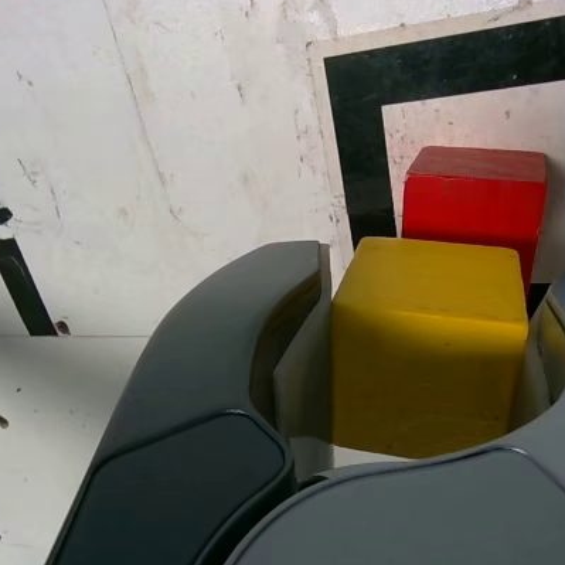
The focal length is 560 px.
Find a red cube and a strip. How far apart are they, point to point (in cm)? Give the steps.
Red cube: at (469, 196), depth ≈ 14.7 cm
Strip: at (7, 254), depth ≈ 27.5 cm
Difference in the image plane ≈ 19.4 cm
Depth difference = 27.5 - 14.7 = 12.8 cm
Straight-line distance = sqrt(difference in the image plane^2 + depth difference^2) = sqrt(19.4^2 + 12.8^2) = 23.2 cm
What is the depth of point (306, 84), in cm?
19.2
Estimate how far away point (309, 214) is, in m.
0.216
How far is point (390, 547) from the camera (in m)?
0.057
